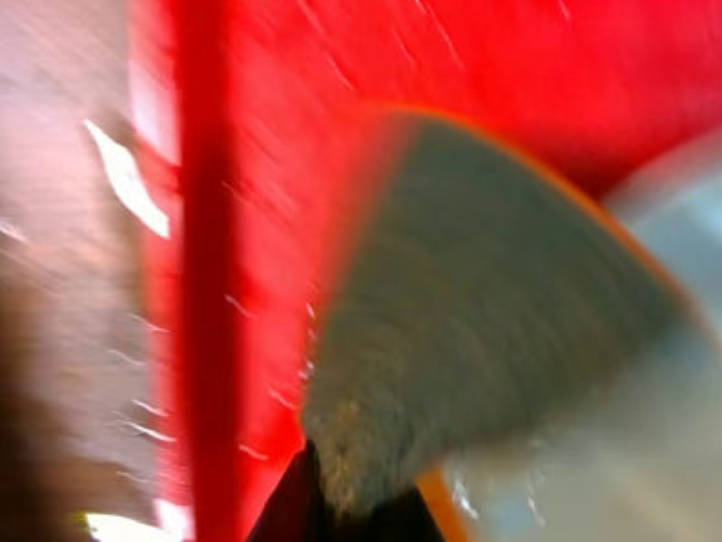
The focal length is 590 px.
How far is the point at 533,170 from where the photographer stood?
11.9cm

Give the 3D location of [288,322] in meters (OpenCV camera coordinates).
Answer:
(-0.016, 0.011, 0.128)

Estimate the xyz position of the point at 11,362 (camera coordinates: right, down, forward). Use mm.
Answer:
(-84, 22, 139)

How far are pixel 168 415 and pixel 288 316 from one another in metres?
0.04

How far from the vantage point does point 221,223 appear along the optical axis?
4.99 inches

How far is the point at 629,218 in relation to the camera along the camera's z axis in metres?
0.12

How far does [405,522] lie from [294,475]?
1.9 centimetres

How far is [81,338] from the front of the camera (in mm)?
137

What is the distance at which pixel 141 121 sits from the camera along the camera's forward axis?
12.6 cm

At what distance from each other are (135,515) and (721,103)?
0.16m

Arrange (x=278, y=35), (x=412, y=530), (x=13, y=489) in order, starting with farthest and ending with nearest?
(x=13, y=489)
(x=278, y=35)
(x=412, y=530)

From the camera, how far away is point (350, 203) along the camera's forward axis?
4.75 inches

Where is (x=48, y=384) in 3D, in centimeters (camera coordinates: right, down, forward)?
(-7.5, 2.7, 14.0)

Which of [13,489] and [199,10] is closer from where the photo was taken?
[199,10]

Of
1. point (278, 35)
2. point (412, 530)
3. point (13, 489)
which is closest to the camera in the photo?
point (412, 530)

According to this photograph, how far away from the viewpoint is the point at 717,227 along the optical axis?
0.12 m

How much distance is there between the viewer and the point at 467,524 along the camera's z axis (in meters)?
0.13

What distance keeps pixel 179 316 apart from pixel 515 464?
0.08 m

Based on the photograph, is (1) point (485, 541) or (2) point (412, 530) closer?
(2) point (412, 530)

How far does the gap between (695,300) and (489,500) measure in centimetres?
6.0

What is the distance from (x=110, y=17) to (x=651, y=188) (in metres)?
0.12

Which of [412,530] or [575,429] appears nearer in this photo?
[412,530]

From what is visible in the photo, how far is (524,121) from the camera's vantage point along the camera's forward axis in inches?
4.64
